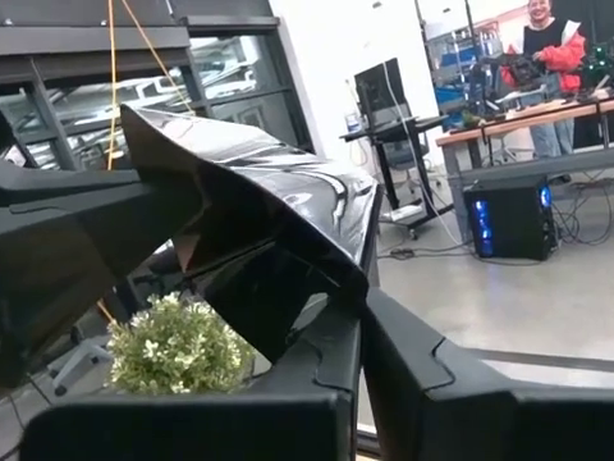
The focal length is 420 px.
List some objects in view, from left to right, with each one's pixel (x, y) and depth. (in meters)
1. white flowering plant: [179, 345]; 0.510 m
2. black computer monitor: [381, 97]; 3.308 m
3. black standing desk: [397, 131]; 3.362 m
4. black office chair: [399, 155]; 3.791 m
5. black computer tower: [509, 218]; 2.633 m
6. red jacket: [566, 58]; 2.889 m

